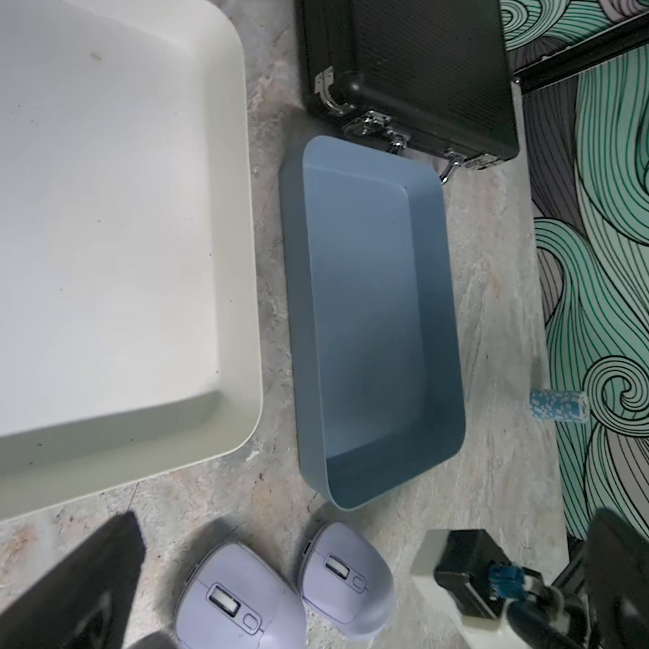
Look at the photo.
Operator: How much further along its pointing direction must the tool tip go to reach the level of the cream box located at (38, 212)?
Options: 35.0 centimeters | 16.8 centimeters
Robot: 16.8 centimeters
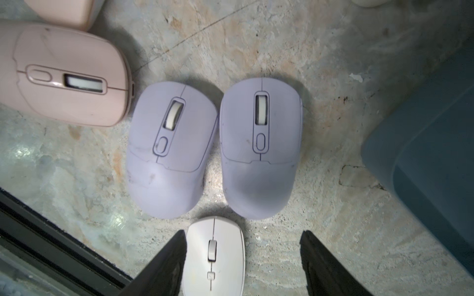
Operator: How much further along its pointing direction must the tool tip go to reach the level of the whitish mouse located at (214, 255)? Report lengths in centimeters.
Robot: 2.7 centimeters
